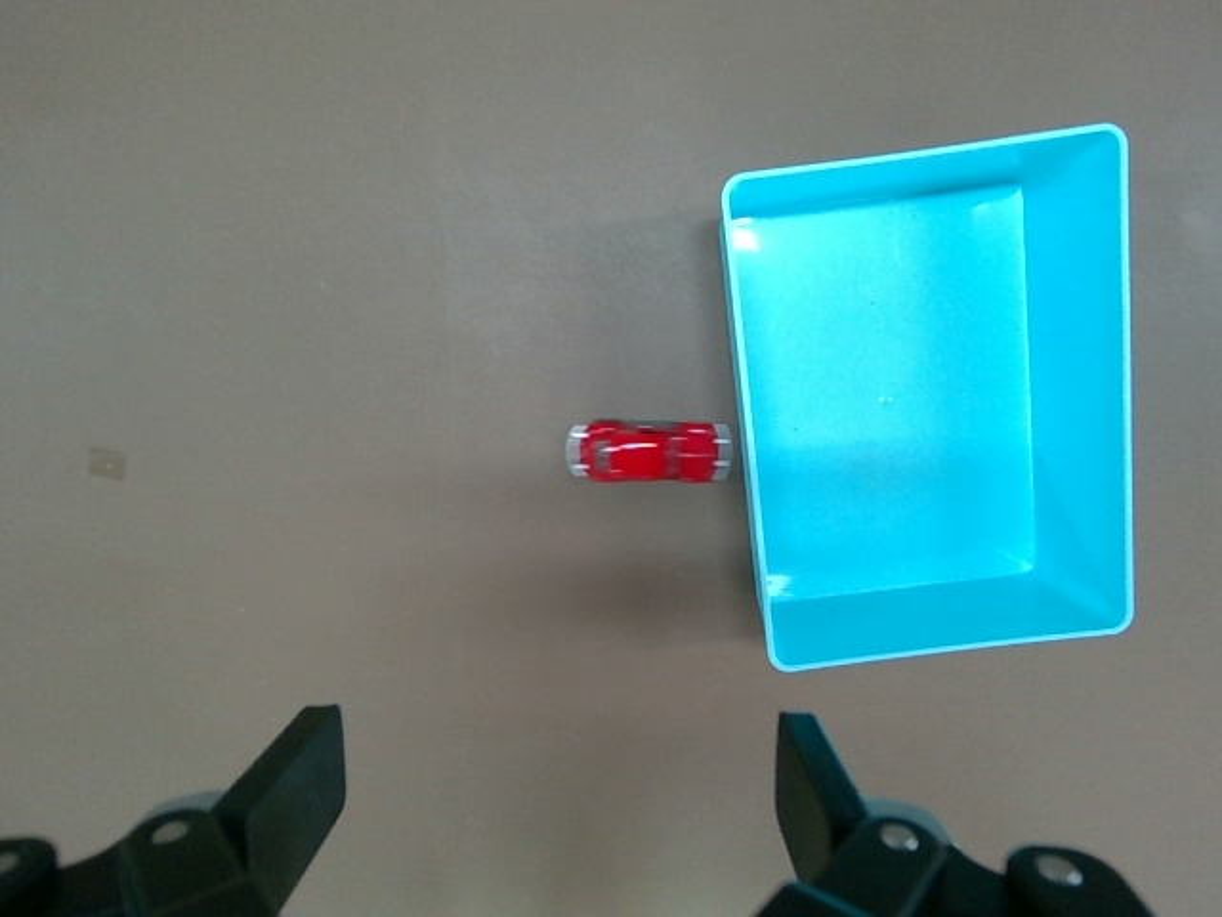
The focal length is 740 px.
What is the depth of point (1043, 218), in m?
0.511
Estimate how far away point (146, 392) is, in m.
0.573
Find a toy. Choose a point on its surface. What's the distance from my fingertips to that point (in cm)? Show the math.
Where the fingertips would meet: at (567, 730), depth: about 16.4 cm
Toy: at (648, 453), depth: about 53.1 cm
Forward = object depth - fingertip depth = 53.1 - 16.4 = 36.7 cm
Right of the fingertips: about 3.4 cm
Down from the fingertips: about -6.5 cm
Total distance = sqrt(forward^2 + right^2 + down^2) = sqrt(36.7^2 + 3.4^2 + (-6.5)^2) = 37.4 cm
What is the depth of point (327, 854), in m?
0.633
